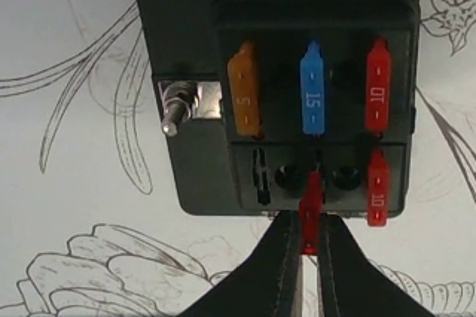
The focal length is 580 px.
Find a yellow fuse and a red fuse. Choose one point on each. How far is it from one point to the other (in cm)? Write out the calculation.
Yellow fuse: at (243, 69), depth: about 13.1 cm
Red fuse: at (378, 61), depth: about 12.5 cm
Offset in the image plane: about 3.0 cm
Depth offset = 13.1 - 12.5 = 0.6 cm
Total distance = sqrt(offset in the image plane^2 + depth offset^2) = sqrt(3.0^2 + 0.6^2) = 3.1 cm
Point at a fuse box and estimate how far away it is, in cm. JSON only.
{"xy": [281, 36], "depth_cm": 13.0}
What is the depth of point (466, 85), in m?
0.160
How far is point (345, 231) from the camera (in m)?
0.127
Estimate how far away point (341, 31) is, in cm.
12.9
